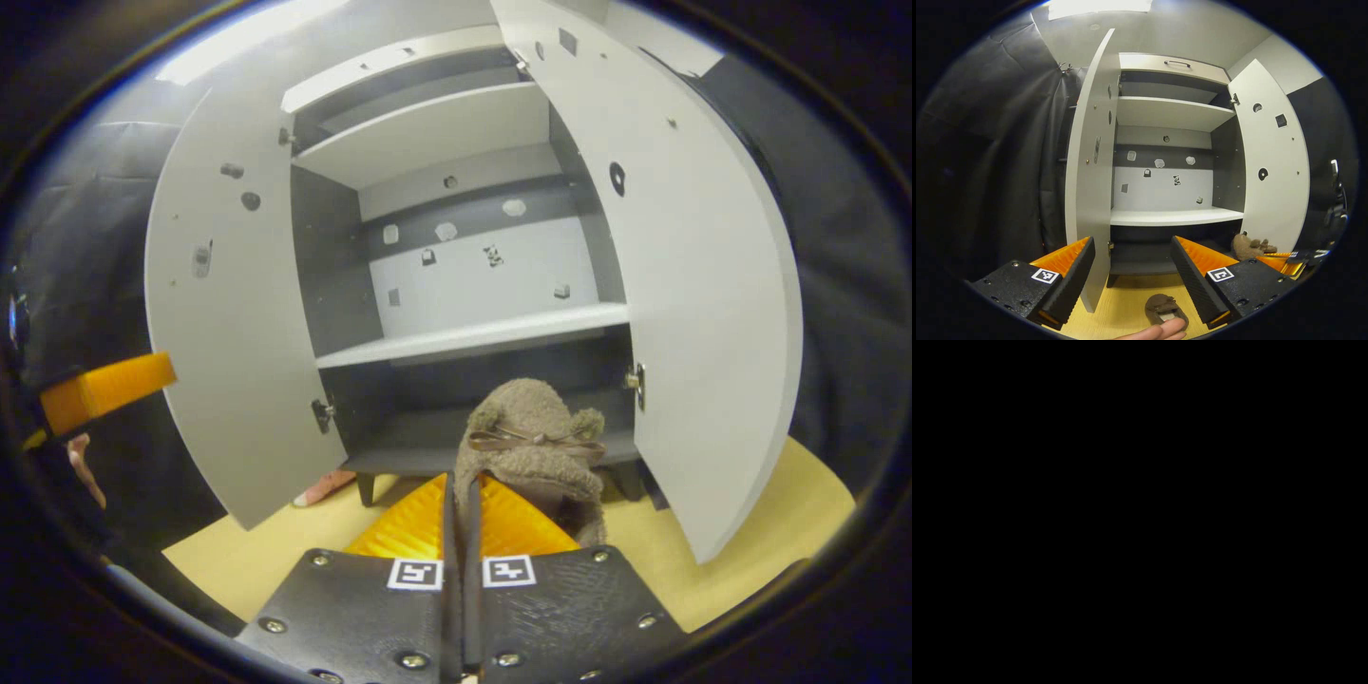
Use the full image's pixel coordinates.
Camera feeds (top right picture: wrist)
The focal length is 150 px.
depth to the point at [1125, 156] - 68.0 cm
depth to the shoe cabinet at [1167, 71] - 48.2 cm
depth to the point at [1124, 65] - 47.2 cm
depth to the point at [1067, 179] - 15.2 cm
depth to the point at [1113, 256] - 44.3 cm
